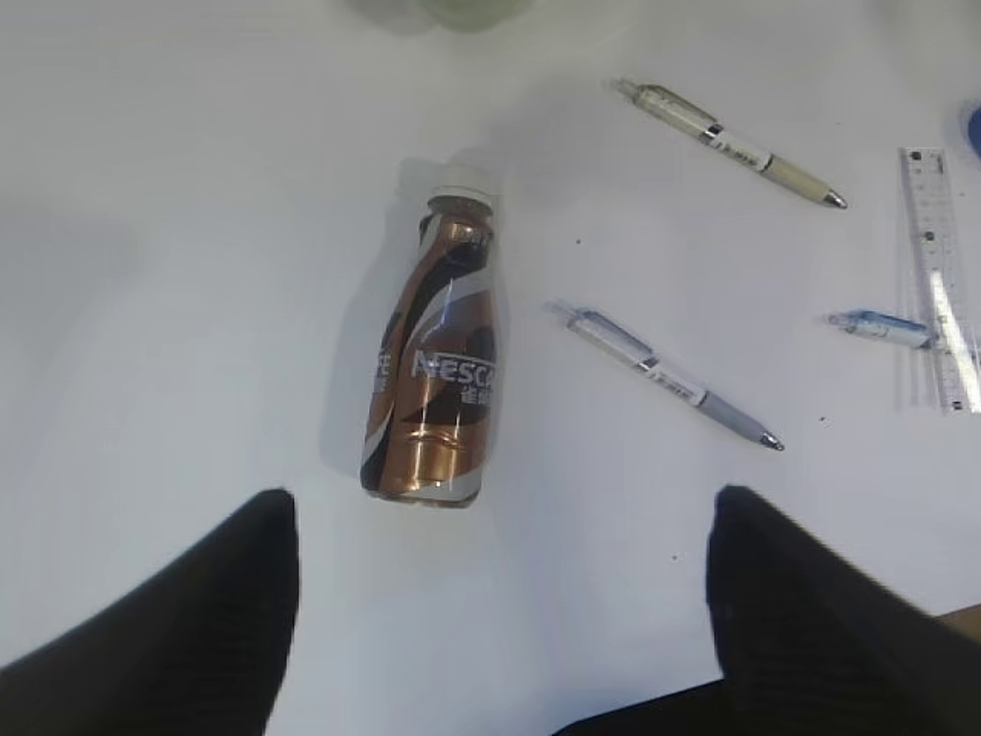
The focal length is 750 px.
<question>Find the left/right offset of the brown Nescafe coffee bottle relative to the tips of the gripper. I need it in inches. A rough figure will do. Reply in plain English.</question>
<answer>Best guess: 1 inch to the left.</answer>
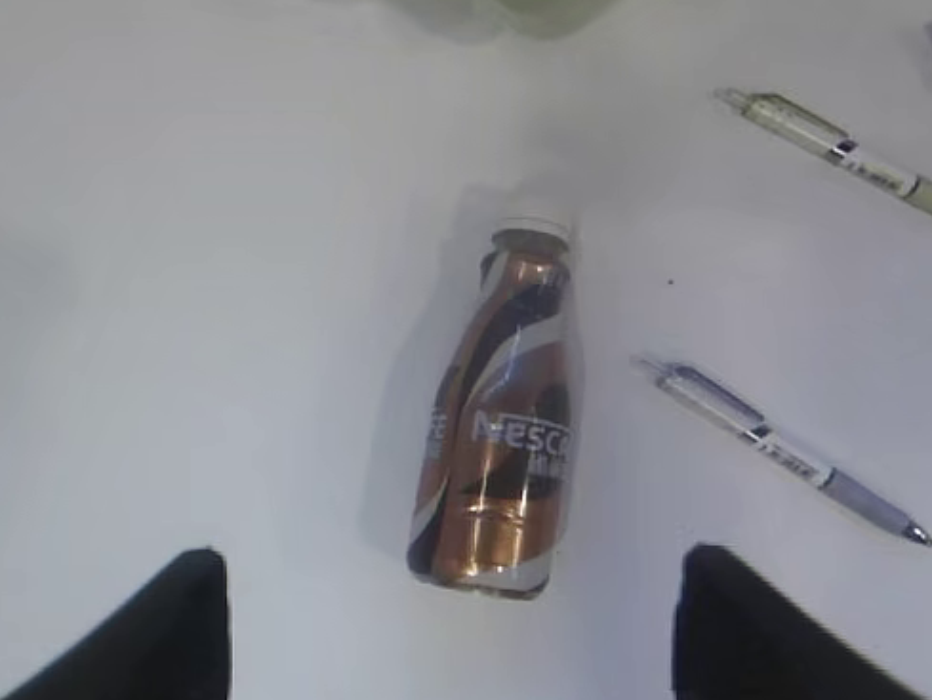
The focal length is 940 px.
<question>Find the left/right offset of the pen at (683,380) relative to the tips of the gripper. I need it in inches. A rough figure will do. Reply in plain English.</question>
<answer>Best guess: 4 inches to the right.</answer>
